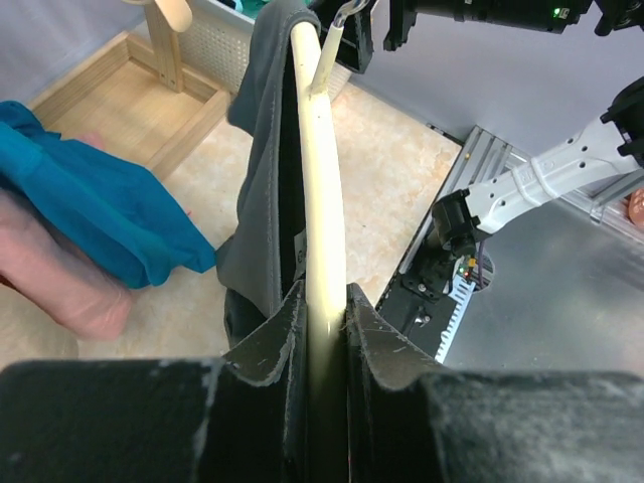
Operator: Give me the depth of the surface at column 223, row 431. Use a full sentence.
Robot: The surface at column 223, row 431 appears at a camera distance of 3.9 centimetres.
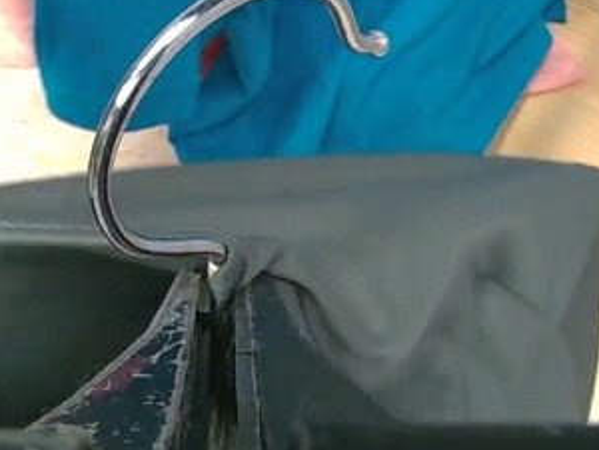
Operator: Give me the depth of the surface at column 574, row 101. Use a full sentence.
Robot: The surface at column 574, row 101 appears at a camera distance of 59.4 centimetres.
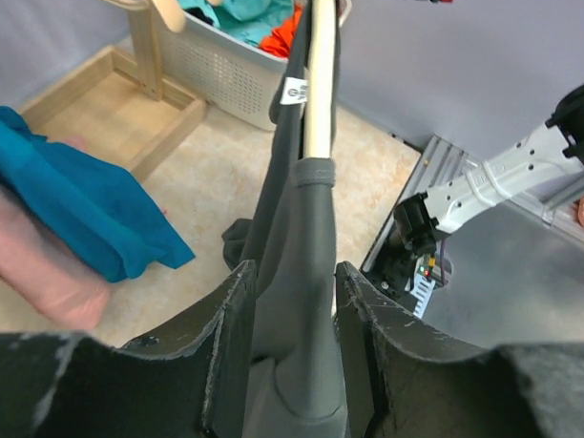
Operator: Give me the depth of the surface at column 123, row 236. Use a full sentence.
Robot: The surface at column 123, row 236 appears at a camera distance of 38.5 centimetres.
